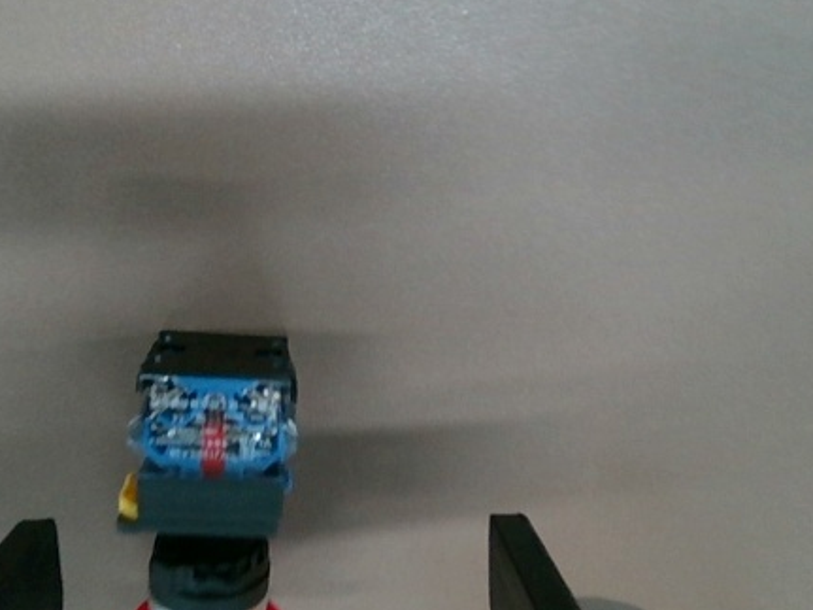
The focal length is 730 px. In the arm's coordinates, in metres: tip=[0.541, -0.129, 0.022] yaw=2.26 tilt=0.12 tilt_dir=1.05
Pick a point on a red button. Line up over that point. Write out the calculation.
Red button: at (210, 508)
Going straight down, the gripper lands at: (275, 529)
Error right in the picture ≈ -0.013 m
Error up in the picture ≈ 0.013 m
Picture right, in the arm's axes = (cos(yaw), sin(yaw)) = (cos(2.26), sin(2.26)) = (-0.636, 0.772)
Picture up, in the arm's axes = (-sin(yaw), cos(yaw)) = (-0.772, -0.636)
Move = error right × picture right + error up × picture up = -0.013 × (-0.636, 0.772) + 0.013 × (-0.772, -0.636) = (-0.002, -0.018) m
Target = tip + move = (0.541, -0.129) + (-0.002, -0.018) = (0.539, -0.147) m
Length of the move = √((-0.002)² + (-0.018)²) = 0.018 m
Lined up already (within 0.02 m)? 0.018 < 0.02, so yes
